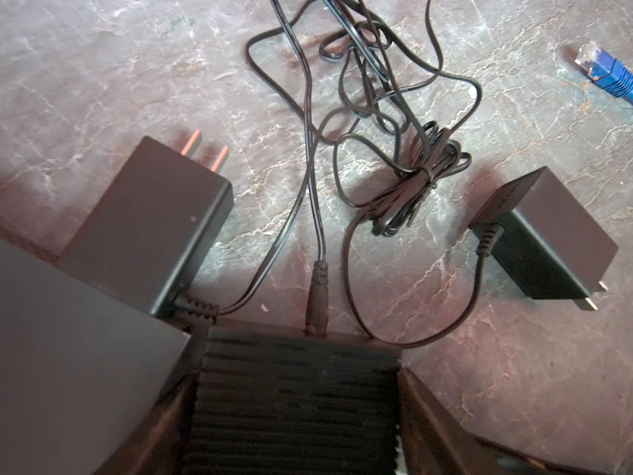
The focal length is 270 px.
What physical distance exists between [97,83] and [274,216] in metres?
0.098

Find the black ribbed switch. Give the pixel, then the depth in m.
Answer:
[297, 416], 0.078 m

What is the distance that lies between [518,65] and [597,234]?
0.387 ft

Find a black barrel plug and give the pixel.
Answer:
(317, 295)

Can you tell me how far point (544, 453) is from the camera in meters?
0.133

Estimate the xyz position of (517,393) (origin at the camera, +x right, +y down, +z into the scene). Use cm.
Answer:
(9.5, 6.9, 13.6)

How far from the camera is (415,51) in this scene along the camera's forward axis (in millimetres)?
166

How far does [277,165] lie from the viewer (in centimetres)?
12.7

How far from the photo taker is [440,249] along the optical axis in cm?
14.2

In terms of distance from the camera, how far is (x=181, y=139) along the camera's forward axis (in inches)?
4.63

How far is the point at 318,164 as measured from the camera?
13.3cm

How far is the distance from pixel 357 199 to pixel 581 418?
149mm

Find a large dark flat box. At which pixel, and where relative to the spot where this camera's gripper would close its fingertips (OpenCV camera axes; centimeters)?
(20, 329), offset (-7.6, -2.6, -2.5)

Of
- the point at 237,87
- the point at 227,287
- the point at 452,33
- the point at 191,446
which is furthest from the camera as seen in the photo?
the point at 452,33

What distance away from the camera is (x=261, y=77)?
13.5 cm

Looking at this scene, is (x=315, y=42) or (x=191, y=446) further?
(x=315, y=42)

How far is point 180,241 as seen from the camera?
0.281 feet

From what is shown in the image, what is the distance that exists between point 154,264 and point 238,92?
90 millimetres

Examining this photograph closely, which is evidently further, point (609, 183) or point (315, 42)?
point (609, 183)

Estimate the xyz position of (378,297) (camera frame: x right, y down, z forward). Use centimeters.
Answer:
(2.8, 2.6, 12.7)
